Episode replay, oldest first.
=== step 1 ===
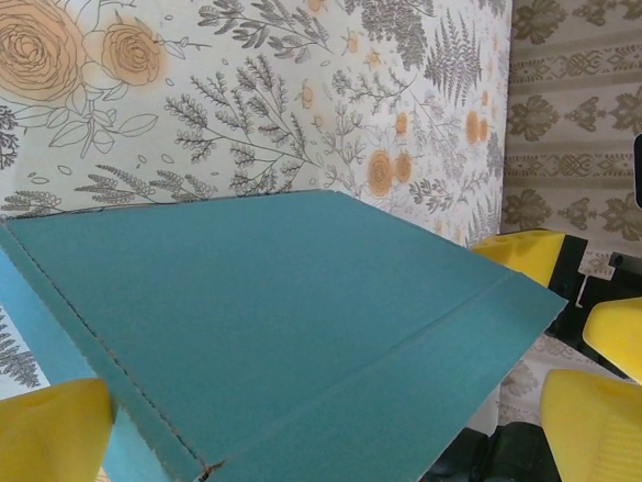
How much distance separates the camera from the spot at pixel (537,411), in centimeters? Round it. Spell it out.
Seventy-two centimetres.
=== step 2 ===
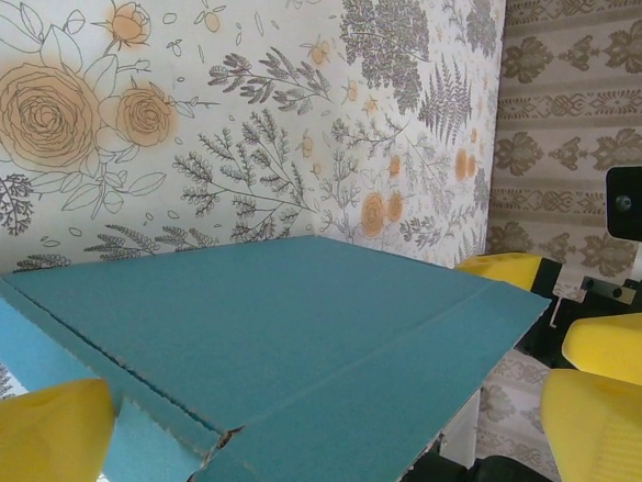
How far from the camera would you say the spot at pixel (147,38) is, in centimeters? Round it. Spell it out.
Nineteen centimetres.
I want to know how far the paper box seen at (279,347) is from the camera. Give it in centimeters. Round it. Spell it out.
Thirteen centimetres.
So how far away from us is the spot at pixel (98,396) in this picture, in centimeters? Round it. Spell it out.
Nine centimetres.
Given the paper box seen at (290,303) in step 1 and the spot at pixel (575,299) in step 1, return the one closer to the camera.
The paper box seen at (290,303) in step 1.
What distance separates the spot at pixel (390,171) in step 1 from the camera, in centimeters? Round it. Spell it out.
Thirty-eight centimetres.
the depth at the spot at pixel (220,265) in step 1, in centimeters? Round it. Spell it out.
Sixteen centimetres.
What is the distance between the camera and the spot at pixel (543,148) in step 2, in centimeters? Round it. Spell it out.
Sixty-five centimetres.
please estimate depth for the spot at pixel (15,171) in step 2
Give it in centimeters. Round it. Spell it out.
Sixteen centimetres.
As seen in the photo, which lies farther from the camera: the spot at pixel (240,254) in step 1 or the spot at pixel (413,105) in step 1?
The spot at pixel (413,105) in step 1.
